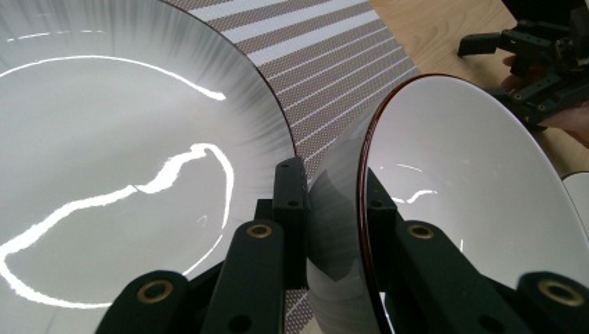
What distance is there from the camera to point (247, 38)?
0.22 m

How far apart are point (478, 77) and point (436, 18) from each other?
0.290 feet

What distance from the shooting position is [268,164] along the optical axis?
0.17 metres

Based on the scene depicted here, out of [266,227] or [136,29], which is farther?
[136,29]

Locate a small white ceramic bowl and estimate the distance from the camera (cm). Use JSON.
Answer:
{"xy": [445, 180], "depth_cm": 16.8}

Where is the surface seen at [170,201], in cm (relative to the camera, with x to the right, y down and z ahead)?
(-6.5, 1.8, 15.8)

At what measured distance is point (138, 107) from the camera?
6.49 inches

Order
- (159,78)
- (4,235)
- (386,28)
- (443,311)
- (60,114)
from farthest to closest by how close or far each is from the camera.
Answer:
(386,28)
(159,78)
(60,114)
(4,235)
(443,311)

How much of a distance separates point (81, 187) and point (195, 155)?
2.19 inches

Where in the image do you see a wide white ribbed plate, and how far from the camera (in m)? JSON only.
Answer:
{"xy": [103, 160], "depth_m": 0.151}

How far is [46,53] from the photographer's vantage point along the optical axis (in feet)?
0.49

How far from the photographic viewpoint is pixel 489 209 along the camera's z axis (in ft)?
0.53

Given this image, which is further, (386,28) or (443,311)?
(386,28)

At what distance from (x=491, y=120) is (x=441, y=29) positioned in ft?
0.91

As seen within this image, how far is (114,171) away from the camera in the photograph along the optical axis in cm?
15.1

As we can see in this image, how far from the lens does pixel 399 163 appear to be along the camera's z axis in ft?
0.55

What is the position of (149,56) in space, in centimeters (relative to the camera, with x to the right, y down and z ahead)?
(-8.3, -6.3, 17.1)

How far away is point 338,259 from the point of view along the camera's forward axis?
0.07m
